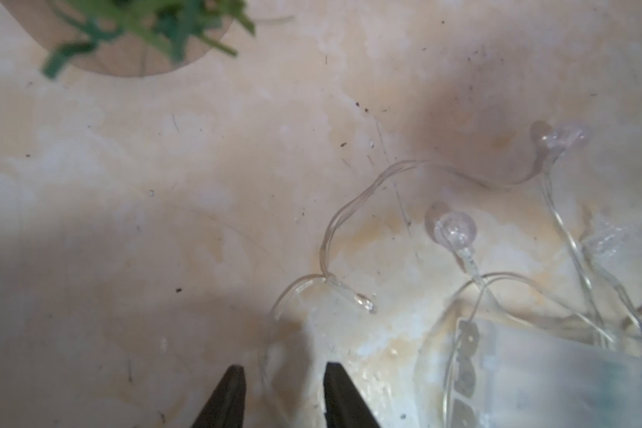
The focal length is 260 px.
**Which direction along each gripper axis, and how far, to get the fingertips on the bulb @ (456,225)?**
right by 86 millimeters, up by 31 millimeters, forward by 55 millimeters

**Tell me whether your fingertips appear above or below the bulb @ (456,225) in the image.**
below

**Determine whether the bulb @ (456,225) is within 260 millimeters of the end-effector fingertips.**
yep

